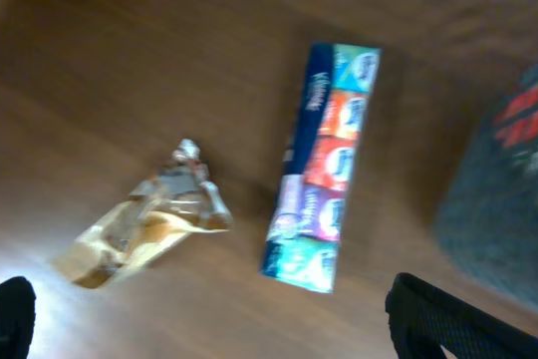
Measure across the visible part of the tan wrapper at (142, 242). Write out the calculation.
Physical size ~ 17.5 cm
Edge pixels: (93, 288), (209, 181)
Size in pixels = sqrt((209 - 93)**2 + (288 - 181)**2) = 158 px
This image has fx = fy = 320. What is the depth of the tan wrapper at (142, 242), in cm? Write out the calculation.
Distance from the camera = focal length * physical size / size in pixels = 320 * 17.5 / 158 = 35.4 cm
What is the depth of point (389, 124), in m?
0.394
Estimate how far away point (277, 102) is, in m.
0.418
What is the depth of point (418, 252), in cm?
37.1
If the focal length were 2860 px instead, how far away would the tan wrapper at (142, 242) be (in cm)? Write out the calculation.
Distance from the camera = focal length * physical size / size in pixels = 2860 * 17.5 / 158 = 316.8 cm
